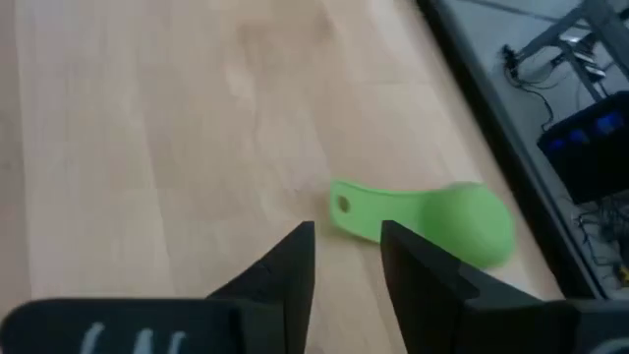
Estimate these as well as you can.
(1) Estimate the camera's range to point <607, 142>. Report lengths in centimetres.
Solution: 167.4 cm.
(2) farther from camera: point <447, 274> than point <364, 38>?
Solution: No.
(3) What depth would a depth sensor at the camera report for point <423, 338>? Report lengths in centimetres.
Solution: 7.4 cm.
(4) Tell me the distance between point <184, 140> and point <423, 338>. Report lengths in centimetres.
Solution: 13.9 cm.
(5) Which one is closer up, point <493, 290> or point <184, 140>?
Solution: Point <493, 290>.
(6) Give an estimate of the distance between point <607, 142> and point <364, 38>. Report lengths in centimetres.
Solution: 207.5 cm.
